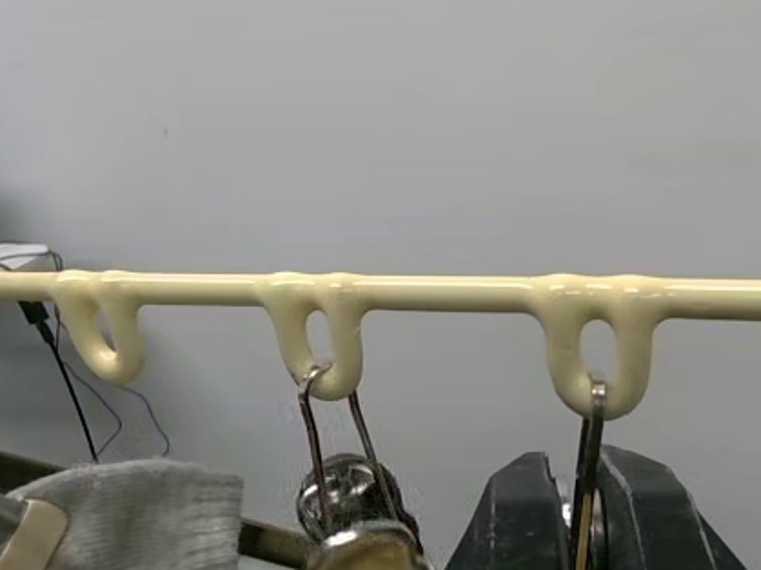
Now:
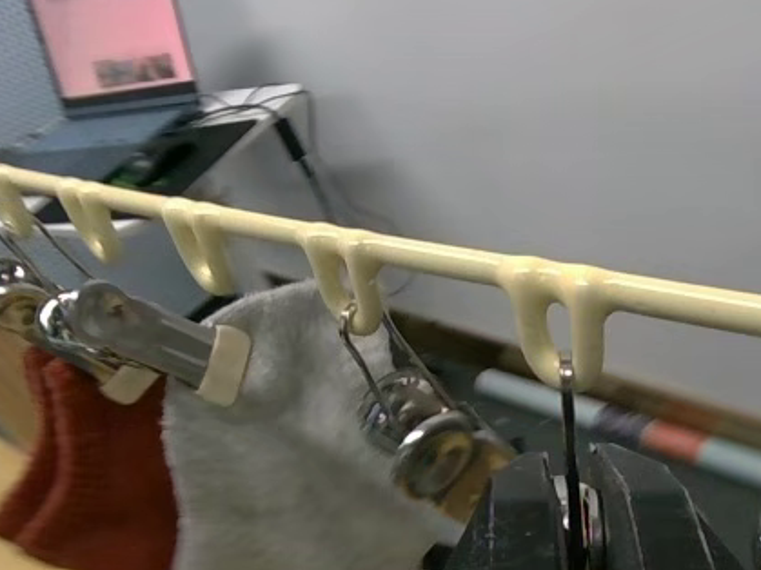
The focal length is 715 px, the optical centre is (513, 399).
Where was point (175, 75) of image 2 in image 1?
out of view
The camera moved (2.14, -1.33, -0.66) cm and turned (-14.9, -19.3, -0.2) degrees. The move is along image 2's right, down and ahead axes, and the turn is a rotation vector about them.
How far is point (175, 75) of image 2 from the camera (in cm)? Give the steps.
Same point in image 1: out of view, so can't triangulate
Estimated depth: about 119.4 cm
